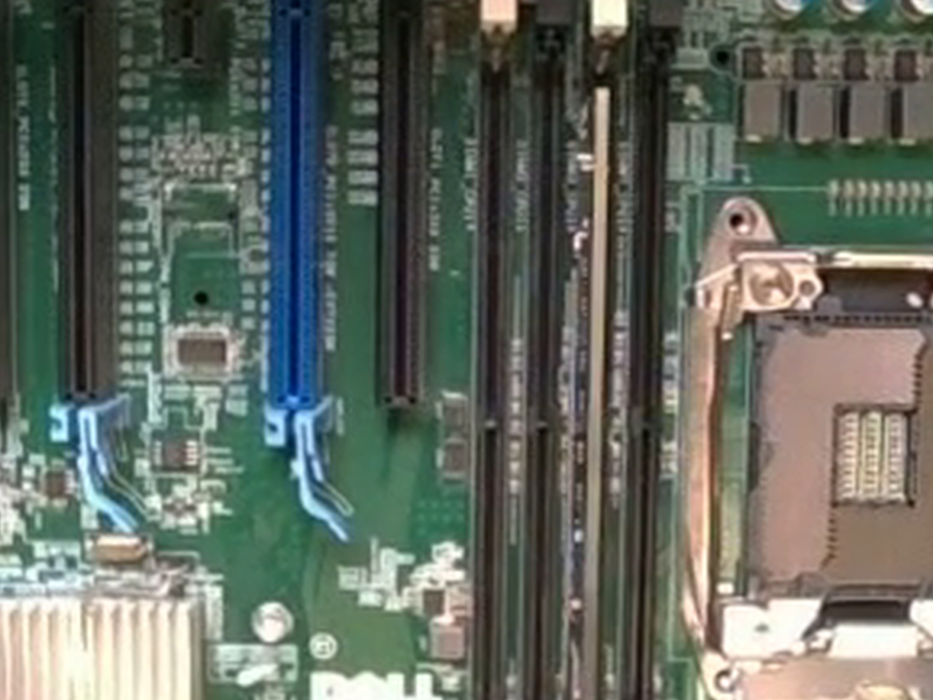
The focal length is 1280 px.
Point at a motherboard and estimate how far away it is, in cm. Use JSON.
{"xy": [198, 291], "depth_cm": 25.2}
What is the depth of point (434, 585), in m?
0.258
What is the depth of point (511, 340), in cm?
25.3
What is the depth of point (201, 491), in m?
0.255
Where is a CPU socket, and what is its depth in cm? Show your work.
Location: (876, 459)
Edges: (865, 691), (876, 252)
Size in the image = √((876 - 865)² + (691 - 252)²) = 439 px
Physical size ≈ 8.7 cm
Depth = focal length · physical size / size in the image = 1280 · 8.7 / 439 = 25.4 cm
